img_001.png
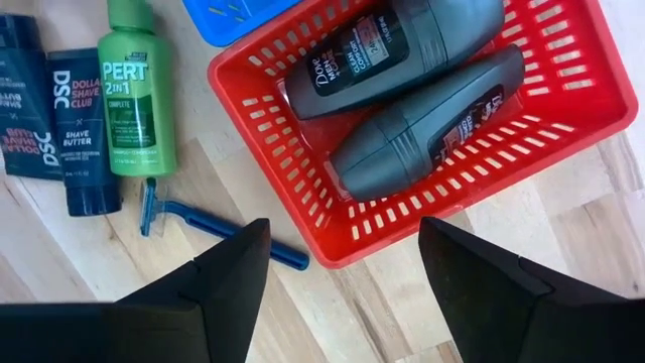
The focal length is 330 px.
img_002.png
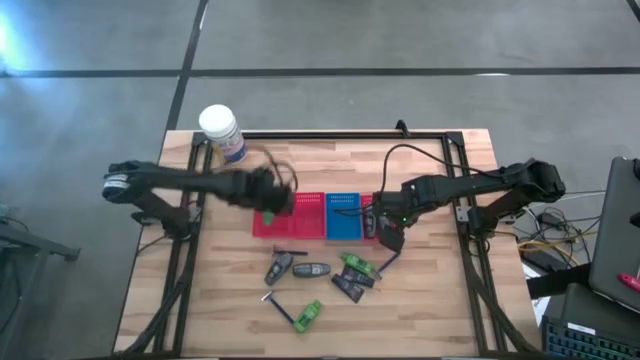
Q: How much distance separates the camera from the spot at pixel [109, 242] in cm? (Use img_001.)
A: 22.9 centimetres
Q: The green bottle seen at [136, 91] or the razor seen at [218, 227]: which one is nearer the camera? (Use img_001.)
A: the green bottle
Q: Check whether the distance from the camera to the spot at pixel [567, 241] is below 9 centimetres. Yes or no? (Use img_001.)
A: no
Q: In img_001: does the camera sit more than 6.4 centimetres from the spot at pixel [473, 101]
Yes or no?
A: yes
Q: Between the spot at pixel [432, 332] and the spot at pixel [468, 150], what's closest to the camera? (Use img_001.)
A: the spot at pixel [468, 150]
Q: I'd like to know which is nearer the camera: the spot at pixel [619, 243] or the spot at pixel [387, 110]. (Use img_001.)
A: the spot at pixel [387, 110]
